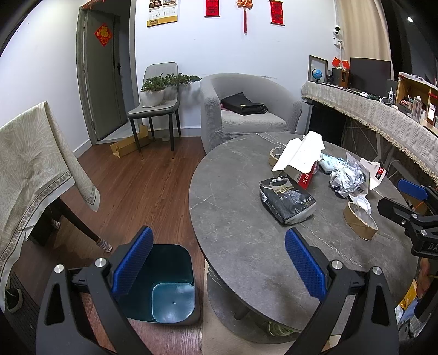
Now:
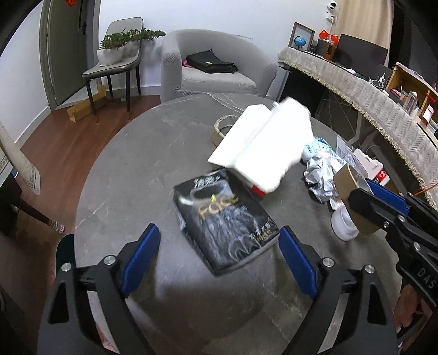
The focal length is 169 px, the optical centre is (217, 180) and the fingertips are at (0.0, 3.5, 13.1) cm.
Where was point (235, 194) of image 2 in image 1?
[292, 184]
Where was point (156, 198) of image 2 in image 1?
[244, 193]
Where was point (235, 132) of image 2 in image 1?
[286, 154]
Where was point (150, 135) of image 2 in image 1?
[228, 160]
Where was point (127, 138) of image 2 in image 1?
[212, 162]
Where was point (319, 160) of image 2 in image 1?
[337, 171]
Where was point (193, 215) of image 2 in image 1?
[272, 193]
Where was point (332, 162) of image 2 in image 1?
[345, 170]
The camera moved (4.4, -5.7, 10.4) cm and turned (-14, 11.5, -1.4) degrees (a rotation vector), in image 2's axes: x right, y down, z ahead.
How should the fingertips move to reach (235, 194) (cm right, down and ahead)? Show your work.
Match in image 1: (292, 184)
Lens distortion: small
Corrected for the turn = (292, 184) rotated by (14, -11.5, 1.4) degrees = (256, 144)
Shift in y = 144 − 194 = -50 px
Pixels from centre = 144 − 180 = -36 px
Depth = (focal length × move down − pixels from centre × move ahead) ÷ shift = (169 × (-5.7) − (-36) × 10.4) ÷ (-50) = (-963.3 − (-374.4)) ÷ (-50) = -588.9 ÷ (-50) = 11.8 cm
Right of the camera = (x − centre x) × depth ÷ focal length = (235 − 217) × 11.8 ÷ 169 = 1.3 cm
Down from the camera = (y − centre y) × depth ÷ focal length = (194 − 180) × 11.8 ÷ 169 = 1.0 cm
Offset = (right, down, depth) − fingertips = (1.3, 1.0, 11.8) − (0.0, 3.5, 13.1) = (1.3, -2.5, -1.3) cm
Between the fingers? no
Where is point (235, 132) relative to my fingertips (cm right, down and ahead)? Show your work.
Match in image 1: (286, 154)
Lens distortion: too large to triangulate
Depth ≈ 13.0 cm
Right of the camera ≈ 1.4 cm
Down from the camera ≈ -3.9 cm
Offset = (right, down, depth) − fingertips = (1.4, -3.9, 13.0) − (0.0, 3.5, 13.1) = (1.4, -7.4, -0.1) cm
Between the fingers? no
